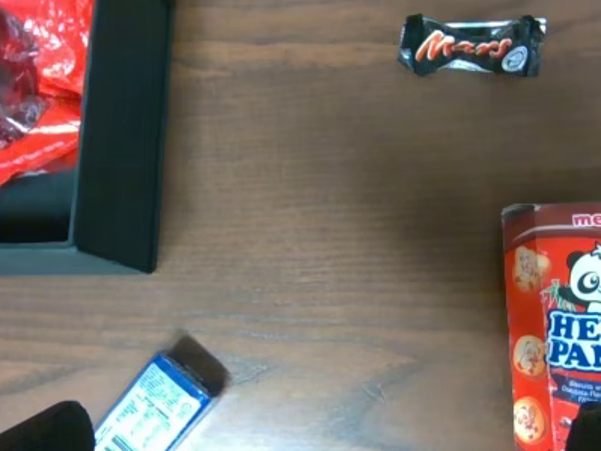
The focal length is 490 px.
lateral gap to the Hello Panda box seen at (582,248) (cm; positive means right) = +11.9
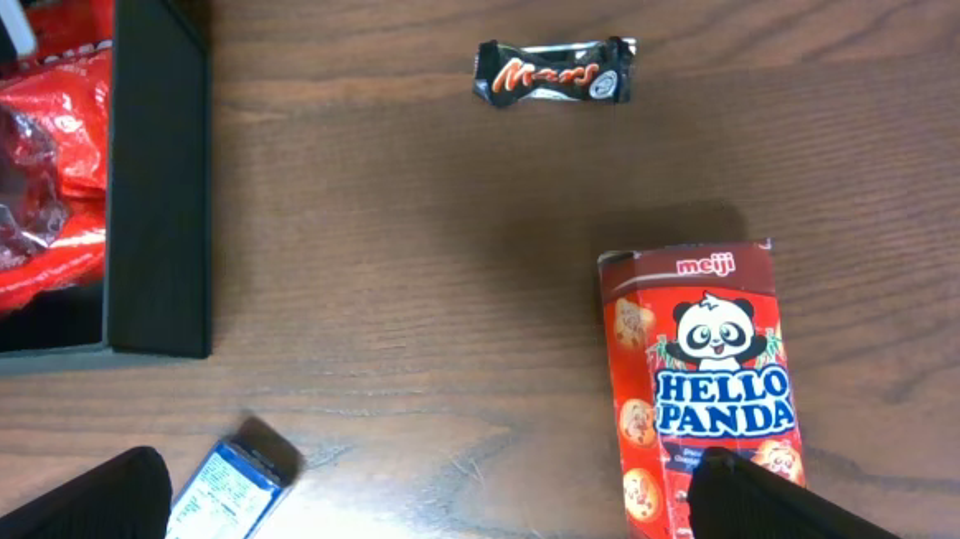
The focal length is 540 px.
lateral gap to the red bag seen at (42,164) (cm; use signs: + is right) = -18.6
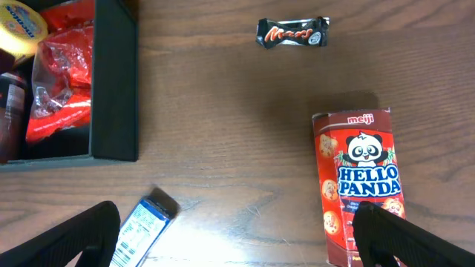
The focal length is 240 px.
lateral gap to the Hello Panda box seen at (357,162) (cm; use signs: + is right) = +11.2
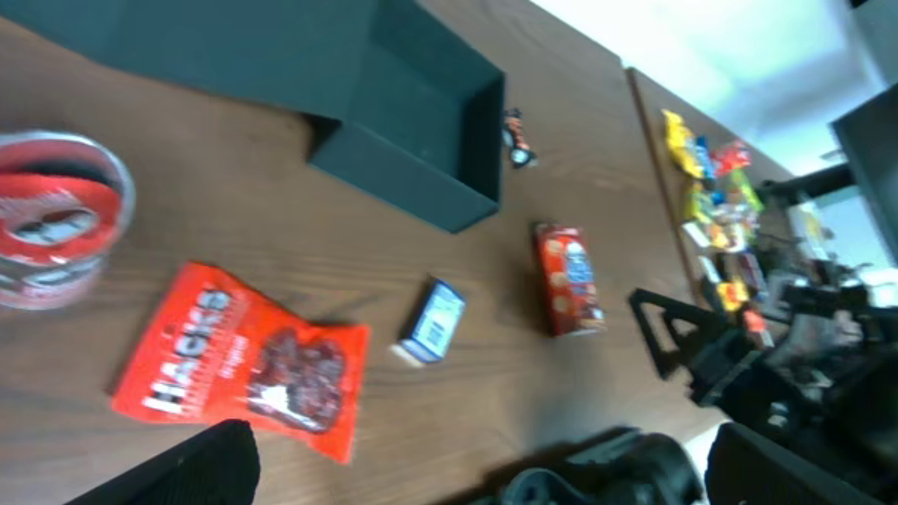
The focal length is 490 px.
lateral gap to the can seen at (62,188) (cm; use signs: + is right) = -21.2
